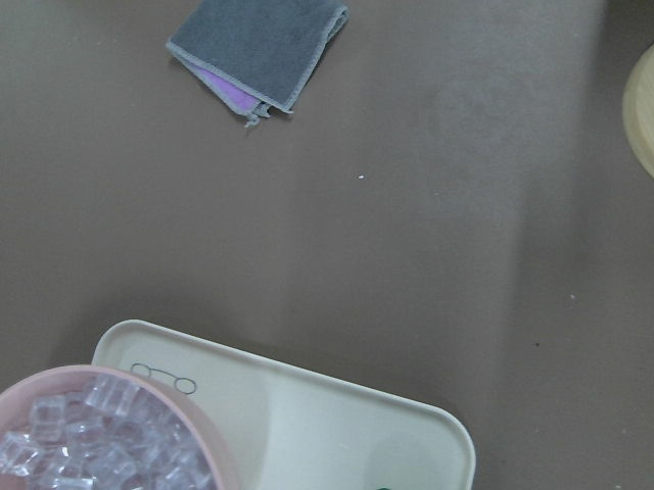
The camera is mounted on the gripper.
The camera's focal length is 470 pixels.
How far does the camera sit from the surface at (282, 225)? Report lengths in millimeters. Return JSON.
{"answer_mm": 393}
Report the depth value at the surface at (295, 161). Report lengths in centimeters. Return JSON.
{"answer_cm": 40.0}
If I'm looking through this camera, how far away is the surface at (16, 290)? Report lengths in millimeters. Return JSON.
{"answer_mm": 427}
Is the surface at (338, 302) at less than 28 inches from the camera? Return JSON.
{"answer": true}
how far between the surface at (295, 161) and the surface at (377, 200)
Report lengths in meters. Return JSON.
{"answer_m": 0.078}
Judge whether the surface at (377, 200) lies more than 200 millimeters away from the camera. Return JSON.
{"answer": true}
